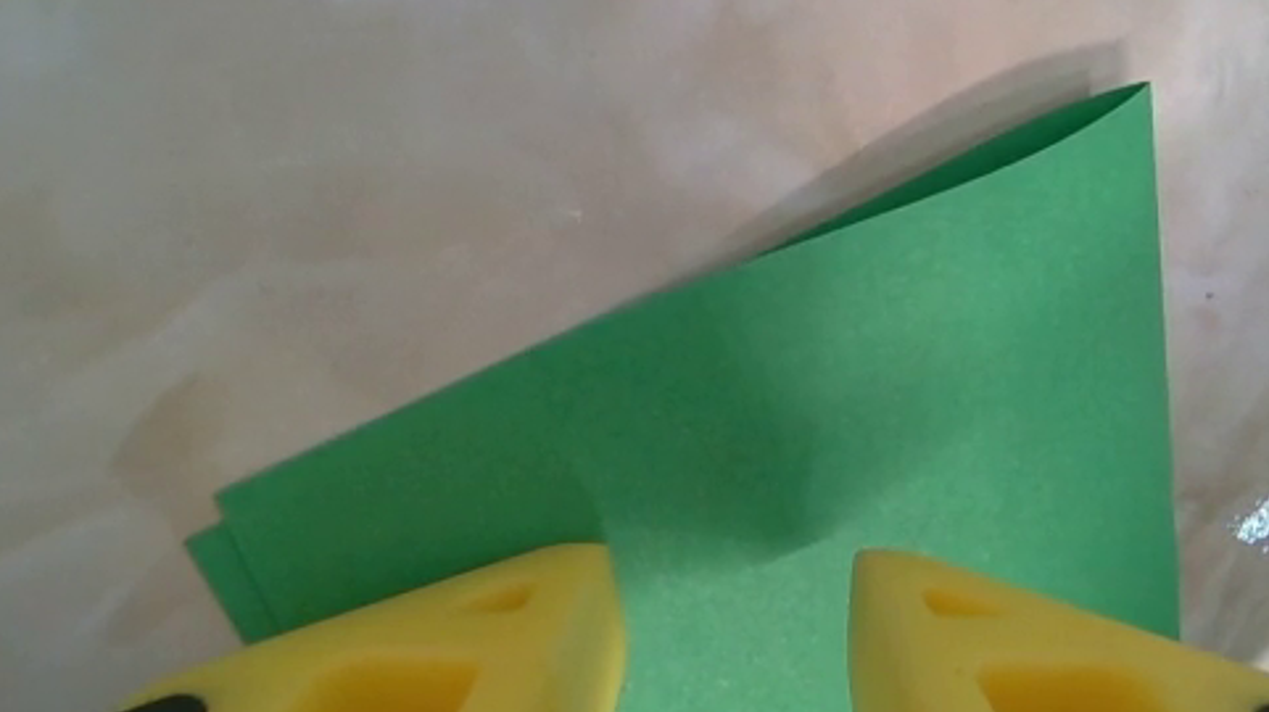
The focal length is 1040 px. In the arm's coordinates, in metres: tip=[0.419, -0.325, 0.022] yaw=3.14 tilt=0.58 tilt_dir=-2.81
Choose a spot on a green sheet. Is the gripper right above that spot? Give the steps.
Green sheet: pixel (927, 378)
Where the gripper would land: (703, 571)
Error right in the image ≈ 0.025 m
Error up in the image ≈ 0.014 m
Image right, in the arm's axes = (cos(yaw), sin(yaw)) = (cos(3.14), sin(3.14)) = (-1.000, 0.002)
Image up, in the arm's axes = (-sin(yaw), cos(yaw)) = (-0.002, -1.000)
Move = error right · image right + error up · image up = 0.025 · (-1.000, 0.002) + 0.014 · (-0.002, -1.000) = (-0.025, -0.014) m
New position = tip + move = (0.419, -0.325) + (-0.025, -0.014) = (0.394, -0.339) m
Distance to move = √((-0.025)² + (-0.014)²) = 0.029 m
Lined up (within 0.02 m)? 0.029 ≥ 0.02, so no
